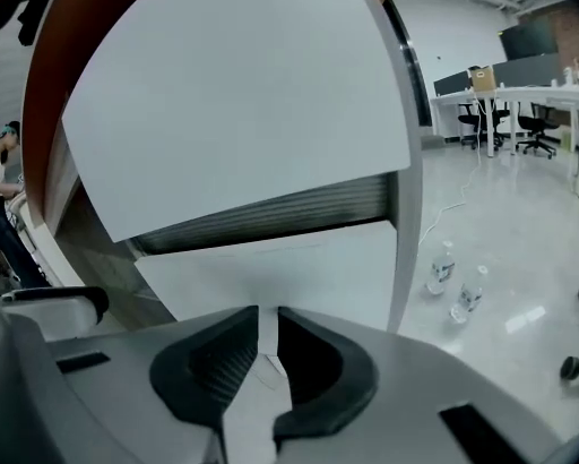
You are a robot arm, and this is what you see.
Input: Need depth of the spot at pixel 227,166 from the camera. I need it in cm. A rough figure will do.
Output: About 6 cm.
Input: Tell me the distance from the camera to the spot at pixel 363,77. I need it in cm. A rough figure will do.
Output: About 4 cm.
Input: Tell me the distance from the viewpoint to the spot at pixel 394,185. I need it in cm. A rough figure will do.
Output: About 7 cm.
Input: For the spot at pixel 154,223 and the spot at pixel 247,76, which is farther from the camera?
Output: The spot at pixel 154,223.
